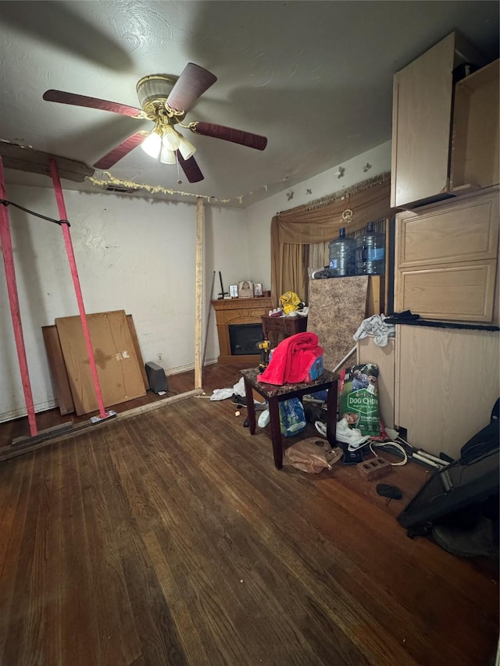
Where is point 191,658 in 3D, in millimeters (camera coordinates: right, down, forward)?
(-214, 1182, 921)

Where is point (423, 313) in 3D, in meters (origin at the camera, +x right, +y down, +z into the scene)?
(1.22, -0.14, 1.78)

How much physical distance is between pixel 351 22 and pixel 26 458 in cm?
373

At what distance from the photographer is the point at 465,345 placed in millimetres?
1575

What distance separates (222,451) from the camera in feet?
6.70

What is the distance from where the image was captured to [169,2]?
114 centimetres

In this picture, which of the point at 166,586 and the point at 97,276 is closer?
the point at 166,586

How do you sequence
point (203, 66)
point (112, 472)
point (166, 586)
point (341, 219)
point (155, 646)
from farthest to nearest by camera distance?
1. point (341, 219)
2. point (112, 472)
3. point (203, 66)
4. point (166, 586)
5. point (155, 646)

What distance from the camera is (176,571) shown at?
3.98 feet

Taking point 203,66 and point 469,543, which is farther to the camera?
point 203,66

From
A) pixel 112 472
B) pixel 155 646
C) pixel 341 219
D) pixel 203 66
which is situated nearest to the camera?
pixel 155 646

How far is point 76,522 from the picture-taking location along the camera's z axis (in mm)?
1522

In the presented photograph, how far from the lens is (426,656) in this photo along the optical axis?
0.88m

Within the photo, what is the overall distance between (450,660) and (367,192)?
3.09 m

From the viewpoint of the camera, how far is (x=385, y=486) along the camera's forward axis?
1554mm

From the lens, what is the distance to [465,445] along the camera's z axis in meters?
1.52

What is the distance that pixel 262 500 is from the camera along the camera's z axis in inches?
61.3

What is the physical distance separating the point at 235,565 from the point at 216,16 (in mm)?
2625

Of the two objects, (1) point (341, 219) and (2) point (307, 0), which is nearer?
(2) point (307, 0)

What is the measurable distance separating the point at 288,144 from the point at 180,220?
2002 millimetres

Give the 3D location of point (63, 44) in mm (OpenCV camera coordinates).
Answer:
(-950, -1473, 1294)

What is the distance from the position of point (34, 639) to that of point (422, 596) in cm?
157

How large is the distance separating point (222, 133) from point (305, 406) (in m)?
2.30
